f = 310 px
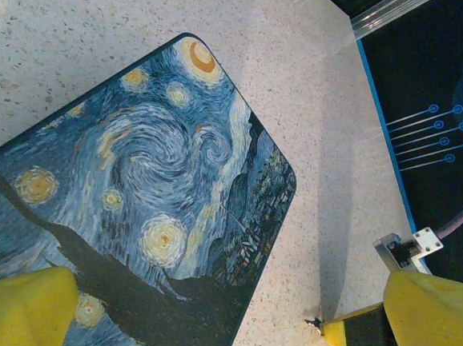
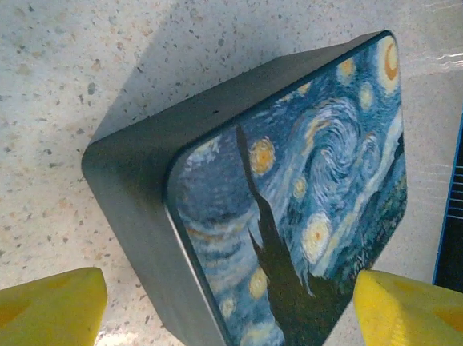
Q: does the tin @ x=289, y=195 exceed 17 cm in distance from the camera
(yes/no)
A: No.
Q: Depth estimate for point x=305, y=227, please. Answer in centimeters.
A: About 13.4 cm.
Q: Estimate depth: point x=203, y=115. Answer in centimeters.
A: About 11.6 cm.
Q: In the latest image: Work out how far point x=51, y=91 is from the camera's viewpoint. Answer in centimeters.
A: About 12.7 cm.
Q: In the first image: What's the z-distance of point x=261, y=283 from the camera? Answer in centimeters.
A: About 28.1 cm.
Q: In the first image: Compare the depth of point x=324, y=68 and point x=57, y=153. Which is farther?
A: Point x=324, y=68.
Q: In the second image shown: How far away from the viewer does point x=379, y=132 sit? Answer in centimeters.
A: About 17.6 cm.
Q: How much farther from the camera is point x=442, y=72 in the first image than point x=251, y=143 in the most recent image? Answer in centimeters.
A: 55.9 cm.
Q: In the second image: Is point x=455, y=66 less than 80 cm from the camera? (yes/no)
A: Yes.
